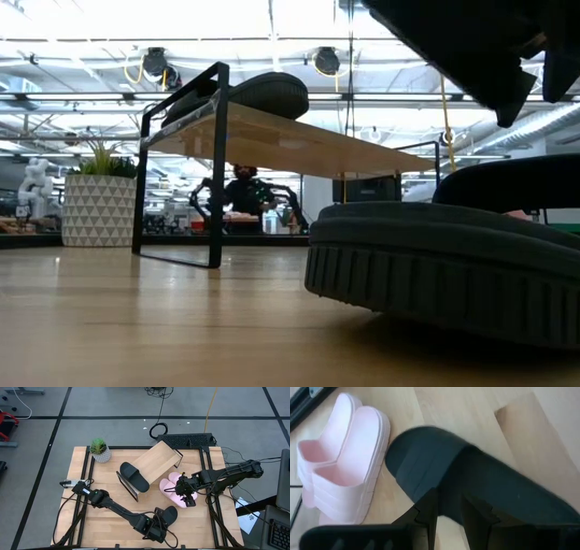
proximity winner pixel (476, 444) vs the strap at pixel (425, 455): strap at pixel (425, 455)
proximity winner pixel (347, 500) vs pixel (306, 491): pixel (347, 500)
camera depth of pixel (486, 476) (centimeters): 16.8
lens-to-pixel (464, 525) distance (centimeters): 9.2
